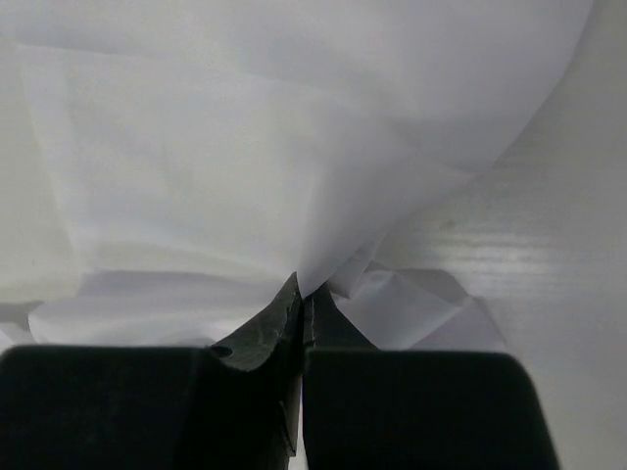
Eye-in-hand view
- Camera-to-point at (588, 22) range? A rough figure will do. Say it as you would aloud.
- four inches
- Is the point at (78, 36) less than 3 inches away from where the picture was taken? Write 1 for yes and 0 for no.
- 0
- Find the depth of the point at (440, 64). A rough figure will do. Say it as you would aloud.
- five inches
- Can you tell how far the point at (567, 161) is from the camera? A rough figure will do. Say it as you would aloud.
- five inches
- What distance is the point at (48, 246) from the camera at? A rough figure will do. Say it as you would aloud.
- six inches
